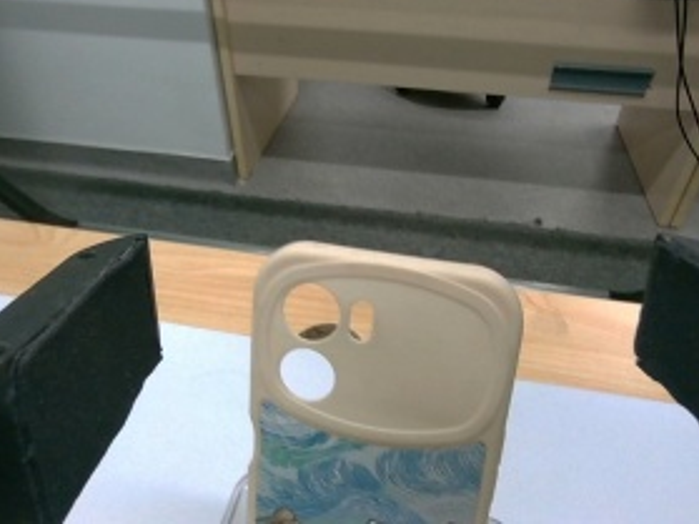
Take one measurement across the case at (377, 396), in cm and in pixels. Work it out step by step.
Actual size ≈ 7.9 cm
Edge pixels: (253, 380), (506, 414)
Size in the image = √((506 − 253)² + (414 − 380)²) = 255 px
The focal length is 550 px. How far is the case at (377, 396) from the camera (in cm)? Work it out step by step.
Distance from the camera = focal length × actual size ÷ size in the image = 550 × 7.9 ÷ 255 = 17.0 cm
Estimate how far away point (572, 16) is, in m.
1.16
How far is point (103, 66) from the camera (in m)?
1.44
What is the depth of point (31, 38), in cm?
143.3
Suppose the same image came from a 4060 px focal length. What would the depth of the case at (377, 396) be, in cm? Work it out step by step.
Distance from the camera = focal length × actual size ÷ size in the image = 4060 × 7.9 ÷ 255 = 125.8 cm
